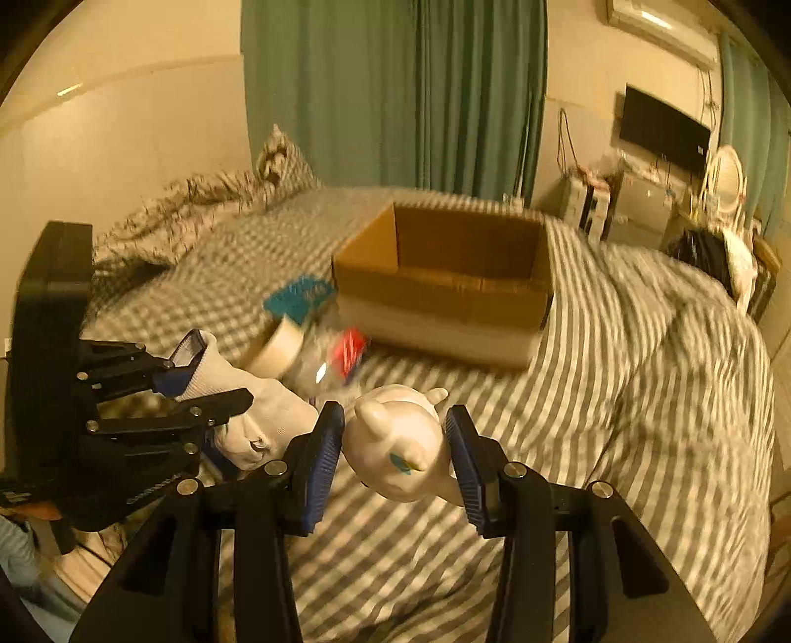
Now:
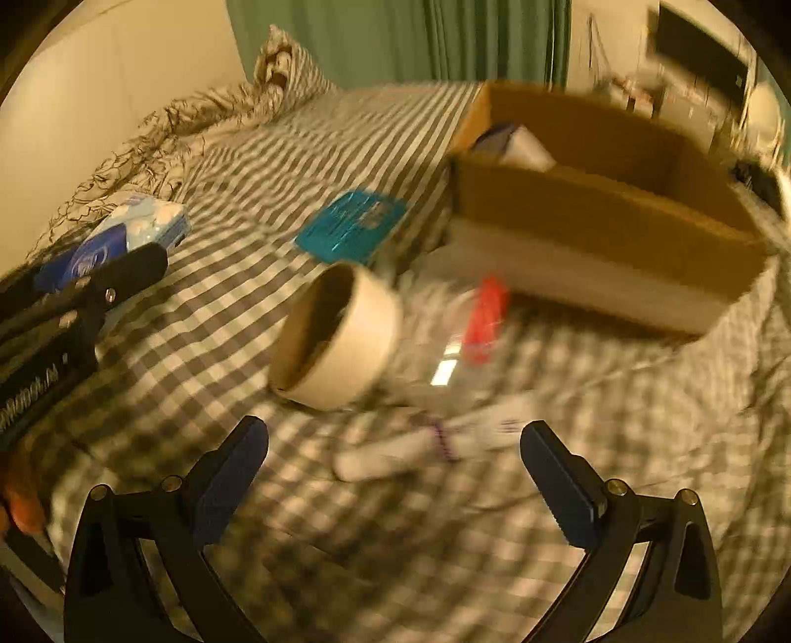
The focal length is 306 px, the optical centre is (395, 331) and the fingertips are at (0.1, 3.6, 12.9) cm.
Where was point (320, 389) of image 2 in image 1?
[255, 371]
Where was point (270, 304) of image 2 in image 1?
[244, 336]
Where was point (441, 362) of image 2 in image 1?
[320, 368]
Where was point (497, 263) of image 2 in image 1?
[359, 320]
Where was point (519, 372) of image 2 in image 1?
[370, 382]
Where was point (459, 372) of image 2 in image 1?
[331, 379]
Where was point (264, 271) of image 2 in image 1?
[243, 317]
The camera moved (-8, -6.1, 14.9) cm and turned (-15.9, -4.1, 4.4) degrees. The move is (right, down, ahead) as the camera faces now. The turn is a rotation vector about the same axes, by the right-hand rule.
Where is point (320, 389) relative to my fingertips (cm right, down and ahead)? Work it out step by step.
Match in image 1: (255, 371)
Lens distortion: small
Corrected for the turn = (255, 371) rotated by (15.9, 4.1, -4.4) degrees = (281, 295)
Disparity in y = 295 − 389 = -94 px
Pixels from centre = 295 − 331 = -36 px
Depth = (focal length × move down − pixels from centre × move ahead) ÷ disparity = (306 × (-6.1) − (-36) × 14.9) ÷ (-94) = (-1866.6 − (-536.4)) ÷ (-94) = -1330.2 ÷ (-94) = 14.2 cm
Right of the camera = (x − centre x) × depth ÷ focal length = (320 − 395) × 14.2 ÷ 306 = -3.5 cm
Down from the camera = (y − centre y) × depth ÷ focal length = (389 − 331) × 14.2 ÷ 306 = 2.7 cm
From the fingertips = (right, down, depth) − fingertips = (-3.5, 2.7, 14.2) − (0.1, 3.6, 12.9) = (-3.6, -0.9, 1.3) cm
Between the fingers? maybe
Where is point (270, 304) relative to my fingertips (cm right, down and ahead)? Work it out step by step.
Match in image 1: (244, 336)
Lens distortion: small
Corrected for the turn = (244, 336) rotated by (15.9, 4.1, -4.4) degrees = (264, 261)
Disparity in y = 261 − 304 = -43 px
Pixels from centre = 261 − 331 = -70 px
Depth = (focal length × move down − pixels from centre × move ahead) ÷ disparity = (306 × (-6.1) − (-70) × 14.9) ÷ (-43) = (-1866.6 − (-1043)) ÷ (-43) = -823.6 ÷ (-43) = 19.2 cm
Right of the camera ≈ -8.4 cm
Down from the camera ≈ -1.8 cm
From the fingertips = (right, down, depth) − fingertips = (-8.4, -1.8, 19.2) − (0.1, 3.6, 12.9) = (-8.5, -5.4, 6.3) cm
Between the fingers? no
